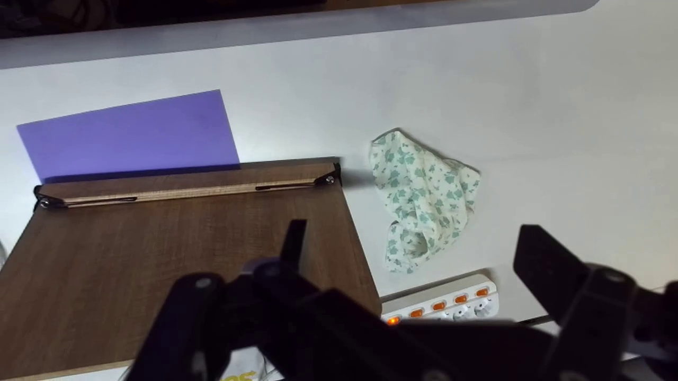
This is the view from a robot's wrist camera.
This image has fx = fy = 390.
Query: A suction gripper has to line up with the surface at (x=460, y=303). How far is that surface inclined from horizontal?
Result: Roughly 3°.
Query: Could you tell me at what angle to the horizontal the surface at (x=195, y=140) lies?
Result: Roughly 1°.
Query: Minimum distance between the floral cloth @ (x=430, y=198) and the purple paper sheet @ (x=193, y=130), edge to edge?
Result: Roughly 19.5 centimetres.
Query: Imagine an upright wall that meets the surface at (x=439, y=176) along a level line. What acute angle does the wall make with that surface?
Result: Roughly 77°.
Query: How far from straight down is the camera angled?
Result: Roughly 22°.
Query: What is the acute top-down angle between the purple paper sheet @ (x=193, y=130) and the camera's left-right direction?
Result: Roughly 9°.
